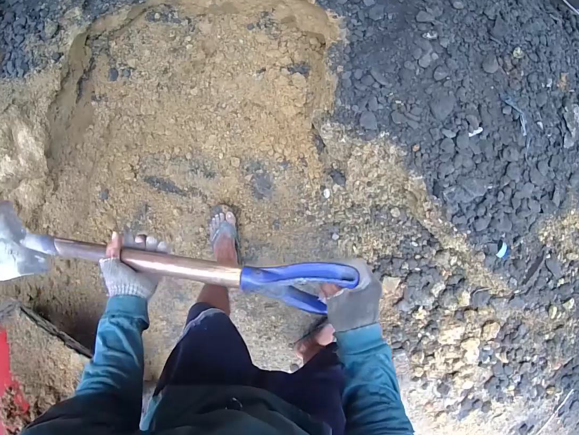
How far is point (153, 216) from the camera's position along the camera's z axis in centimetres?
125.5

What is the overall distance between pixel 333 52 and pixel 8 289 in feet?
5.215

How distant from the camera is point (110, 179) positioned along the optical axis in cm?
120.7

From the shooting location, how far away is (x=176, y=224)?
1.246 metres

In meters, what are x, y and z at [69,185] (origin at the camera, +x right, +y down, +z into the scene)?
(-0.880, -0.150, 1.099)

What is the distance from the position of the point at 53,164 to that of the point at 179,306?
775mm

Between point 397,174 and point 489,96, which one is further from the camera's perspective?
point 397,174

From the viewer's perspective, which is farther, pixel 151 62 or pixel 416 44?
pixel 151 62

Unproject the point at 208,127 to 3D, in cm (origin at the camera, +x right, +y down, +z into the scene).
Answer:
(-30.8, -35.0, 119.9)

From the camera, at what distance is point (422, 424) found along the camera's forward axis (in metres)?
1.177

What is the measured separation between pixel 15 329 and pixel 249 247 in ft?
3.240

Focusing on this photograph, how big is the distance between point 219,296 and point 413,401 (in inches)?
38.07

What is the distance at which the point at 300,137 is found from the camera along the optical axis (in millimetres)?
1137

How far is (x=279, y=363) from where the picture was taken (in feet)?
3.996

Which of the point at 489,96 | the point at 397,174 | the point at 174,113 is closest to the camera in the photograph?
the point at 489,96

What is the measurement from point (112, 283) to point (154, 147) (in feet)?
2.886

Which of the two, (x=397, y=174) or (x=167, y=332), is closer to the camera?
(x=397, y=174)

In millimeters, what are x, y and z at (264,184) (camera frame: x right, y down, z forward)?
(-92, -123, 1226)

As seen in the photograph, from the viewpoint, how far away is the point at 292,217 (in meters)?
1.216

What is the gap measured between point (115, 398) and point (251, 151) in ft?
3.312

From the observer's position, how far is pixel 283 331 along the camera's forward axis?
3.989ft

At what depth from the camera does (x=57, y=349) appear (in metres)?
0.821

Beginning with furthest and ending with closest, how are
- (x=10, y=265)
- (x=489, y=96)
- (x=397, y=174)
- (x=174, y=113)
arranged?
(x=174, y=113)
(x=397, y=174)
(x=489, y=96)
(x=10, y=265)
